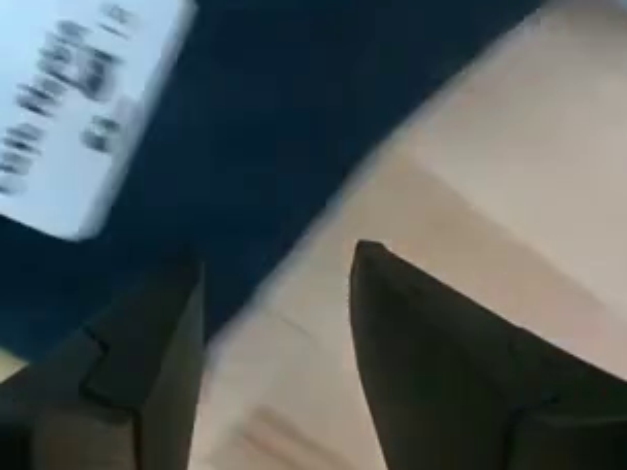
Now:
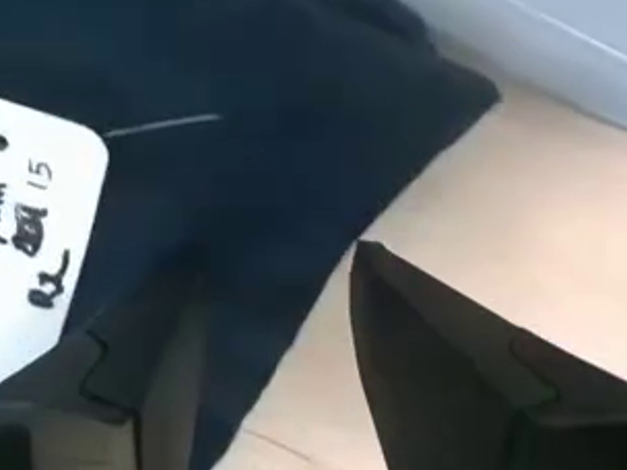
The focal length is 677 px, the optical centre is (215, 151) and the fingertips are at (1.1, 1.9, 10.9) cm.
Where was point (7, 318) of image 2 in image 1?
[61, 156]
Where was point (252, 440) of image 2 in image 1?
[262, 308]
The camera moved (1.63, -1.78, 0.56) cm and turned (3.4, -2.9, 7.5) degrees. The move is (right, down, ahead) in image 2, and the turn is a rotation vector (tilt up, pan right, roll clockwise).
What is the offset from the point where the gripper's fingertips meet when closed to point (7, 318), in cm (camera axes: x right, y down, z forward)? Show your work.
Match in image 1: (61, 156)
Lens distortion: small
Corrected for the turn = (61, 156) rotated by (-3.4, 2.9, -7.5) degrees = (101, 214)
Disparity in y = 214 - 318 = -104 px
Pixels from centre = 214 - 151 = 63 px
Depth = (focal length * move down - pixels from centre * move ahead) / disparity = (677 * (-1.78) - 63 * 0.56) / (-104) = (-1205.06 - 35.28) / (-104) = -1240.34 / (-104) = 11.9 cm
Right of the camera = (x - centre x) * depth / focal length = (7 - 215) * 11.9 / 677 = -3.7 cm
Down from the camera = (y - centre y) * depth / focal length = (318 - 151) * 11.9 / 677 = 2.9 cm
Offset = (right, down, depth) - fingertips = (-3.7, 2.9, 11.9) - (1.1, 1.9, 10.9) = (-4.8, 1.0, 1.0) cm
Would closing now pinch that exact spot? maybe
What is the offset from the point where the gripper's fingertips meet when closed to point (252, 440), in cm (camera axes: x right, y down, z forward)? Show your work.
Match in image 1: (262, 308)
Lens distortion: small
Corrected for the turn = (262, 308) rotated by (-3.4, 2.9, -7.5) degrees = (321, 342)
Disparity in y = 342 - 440 = -98 px
Pixels from centre = 342 - 151 = 191 px
Depth = (focal length * move down - pixels from centre * move ahead) / disparity = (677 * (-1.78) - 191 * 0.56) / (-98) = (-1205.06 - 106.96) / (-98) = -1312.02 / (-98) = 13.4 cm
Right of the camera = (x - centre x) * depth / focal length = (252 - 215) * 13.4 / 677 = 0.7 cm
Down from the camera = (y - centre y) * depth / focal length = (440 - 151) * 13.4 / 677 = 5.7 cm
Offset = (right, down, depth) - fingertips = (0.7, 5.7, 13.4) - (1.1, 1.9, 10.9) = (-0.4, 3.8, 2.5) cm
Would closing now pinch that exact spot? no
